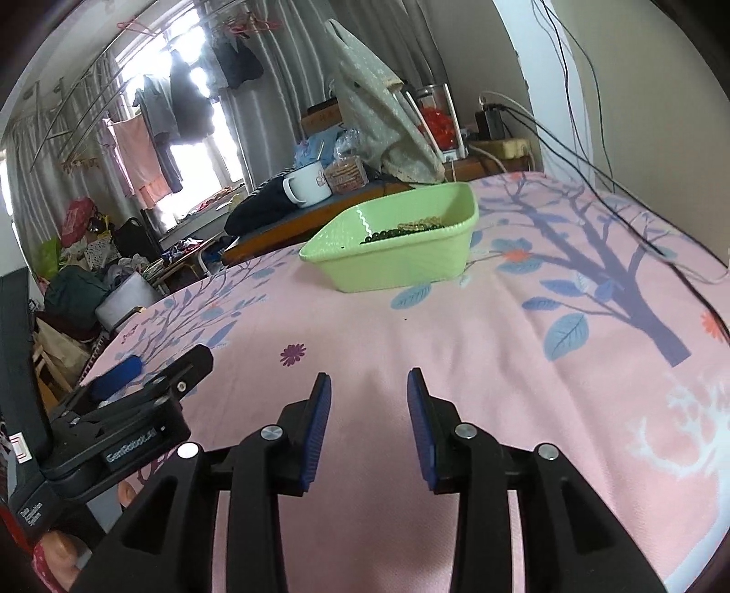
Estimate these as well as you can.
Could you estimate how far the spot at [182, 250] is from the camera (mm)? Maybe 1568 millimeters.
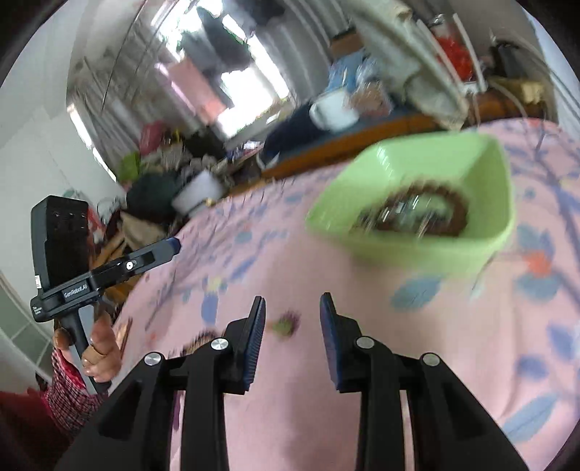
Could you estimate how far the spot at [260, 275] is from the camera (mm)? Maybe 276 millimeters.
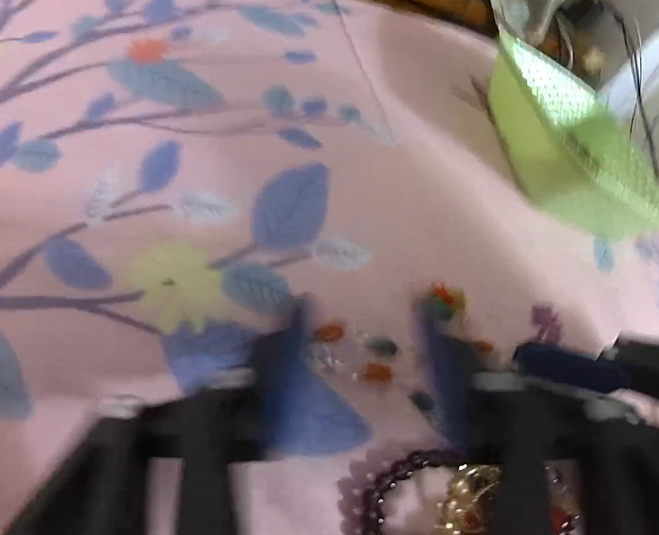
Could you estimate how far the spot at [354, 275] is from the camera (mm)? Maybe 146 millimeters.
